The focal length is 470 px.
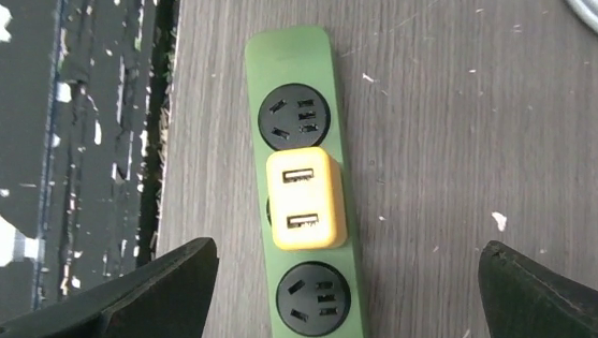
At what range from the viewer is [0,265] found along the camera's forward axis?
291 mm

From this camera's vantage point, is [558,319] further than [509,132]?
No

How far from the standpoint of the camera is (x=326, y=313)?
219 mm

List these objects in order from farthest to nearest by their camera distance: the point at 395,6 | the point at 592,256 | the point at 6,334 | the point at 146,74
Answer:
the point at 146,74 → the point at 395,6 → the point at 592,256 → the point at 6,334

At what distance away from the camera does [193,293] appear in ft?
0.436

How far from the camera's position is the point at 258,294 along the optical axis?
25.9cm

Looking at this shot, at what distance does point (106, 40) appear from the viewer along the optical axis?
0.972 feet

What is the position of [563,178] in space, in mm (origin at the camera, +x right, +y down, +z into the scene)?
(140, 5, 231)

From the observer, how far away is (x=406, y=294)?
0.792 feet

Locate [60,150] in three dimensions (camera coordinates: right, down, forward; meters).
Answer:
(-0.140, -0.010, 0.294)

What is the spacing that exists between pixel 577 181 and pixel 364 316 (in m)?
0.132

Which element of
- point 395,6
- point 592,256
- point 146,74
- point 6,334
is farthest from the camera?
point 146,74

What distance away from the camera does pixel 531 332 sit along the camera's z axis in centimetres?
9.8

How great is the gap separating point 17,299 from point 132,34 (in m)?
0.170

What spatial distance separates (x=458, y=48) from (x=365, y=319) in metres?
0.154

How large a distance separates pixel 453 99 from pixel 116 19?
205 millimetres

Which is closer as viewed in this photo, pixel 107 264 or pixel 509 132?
pixel 509 132

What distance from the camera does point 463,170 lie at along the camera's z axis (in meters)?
0.243

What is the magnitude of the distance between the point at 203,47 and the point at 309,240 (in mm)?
155

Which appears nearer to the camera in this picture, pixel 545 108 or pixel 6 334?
pixel 6 334

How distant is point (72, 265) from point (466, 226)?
0.227 meters

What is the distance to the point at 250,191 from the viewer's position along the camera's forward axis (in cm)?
26.7

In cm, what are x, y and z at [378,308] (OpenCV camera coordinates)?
(4.3, 7.5, 24.4)
